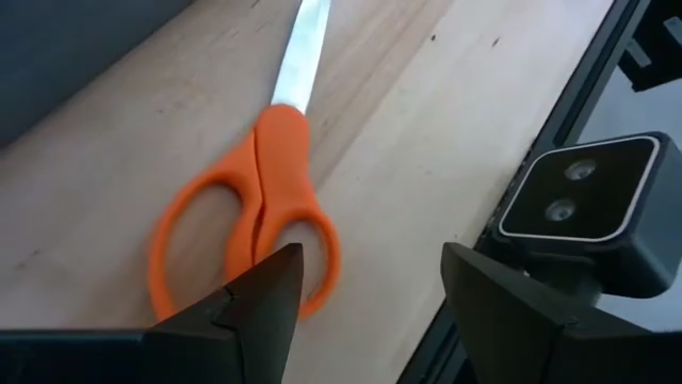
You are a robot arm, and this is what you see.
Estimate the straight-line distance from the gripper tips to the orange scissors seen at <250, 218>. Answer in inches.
Roughly 1.6 inches.
